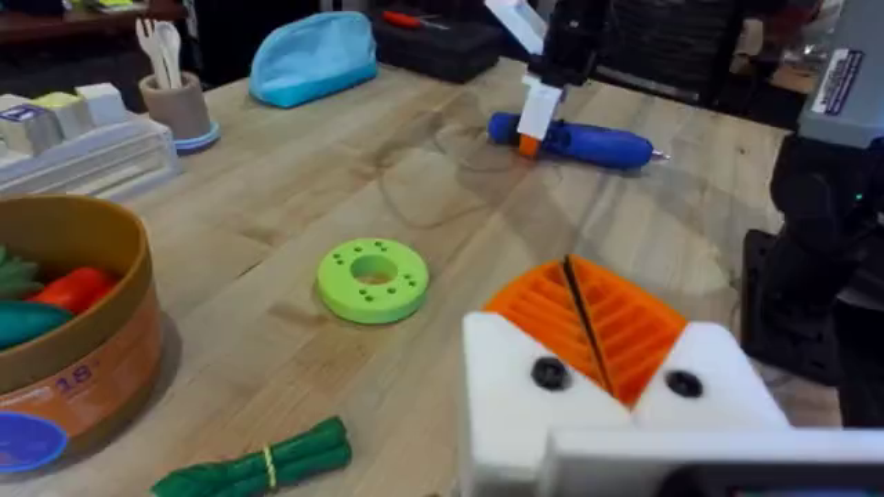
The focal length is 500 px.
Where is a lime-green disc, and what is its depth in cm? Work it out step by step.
Pixel: (373, 278)
Edges: (318, 281), (427, 281)
Apparent span = 427 - 318 = 109 px
Actual span ≈ 8.5 cm
Distance from the camera = focal length × actual span / apparent span = 500 × 8.5 / 109 = 39.0 cm
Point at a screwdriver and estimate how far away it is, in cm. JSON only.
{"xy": [615, 149], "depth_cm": 60.1}
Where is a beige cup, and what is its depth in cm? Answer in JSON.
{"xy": [176, 105], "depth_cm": 52.5}
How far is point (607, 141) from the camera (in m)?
0.60
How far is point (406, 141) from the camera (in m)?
0.64
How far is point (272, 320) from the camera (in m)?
0.38
